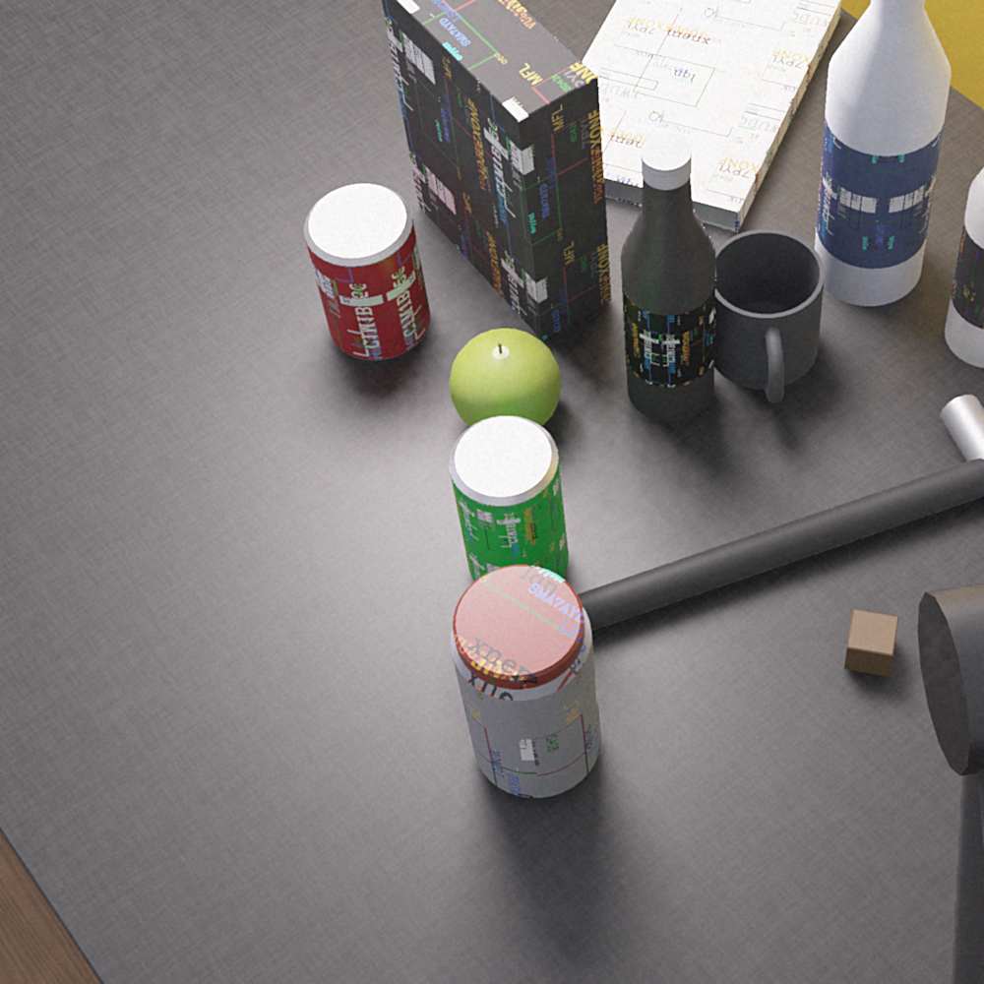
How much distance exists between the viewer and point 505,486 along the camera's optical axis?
43.24 inches

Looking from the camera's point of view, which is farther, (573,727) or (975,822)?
(573,727)

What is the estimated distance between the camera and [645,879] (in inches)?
42.60

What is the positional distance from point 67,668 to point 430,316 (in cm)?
36.1

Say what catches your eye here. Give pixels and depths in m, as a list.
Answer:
- can (368, 271): 1.233 m
- cube (871, 643): 1.124 m

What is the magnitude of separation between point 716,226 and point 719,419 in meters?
0.17

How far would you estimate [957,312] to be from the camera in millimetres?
1242

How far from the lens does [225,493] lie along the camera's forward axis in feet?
4.15

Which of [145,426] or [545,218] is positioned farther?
[145,426]

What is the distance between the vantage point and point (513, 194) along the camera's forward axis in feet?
3.96

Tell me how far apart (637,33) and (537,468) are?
494 millimetres

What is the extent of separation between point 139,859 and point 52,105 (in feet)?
2.19

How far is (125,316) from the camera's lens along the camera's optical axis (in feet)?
4.47

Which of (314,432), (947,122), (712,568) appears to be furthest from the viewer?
(947,122)

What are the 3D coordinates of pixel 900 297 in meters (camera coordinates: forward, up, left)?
(1.304, 0.137, -0.289)

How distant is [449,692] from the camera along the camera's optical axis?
3.815ft

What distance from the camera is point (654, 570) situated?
3.843 ft

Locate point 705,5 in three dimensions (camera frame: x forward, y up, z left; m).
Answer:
(1.457, 0.384, -0.168)
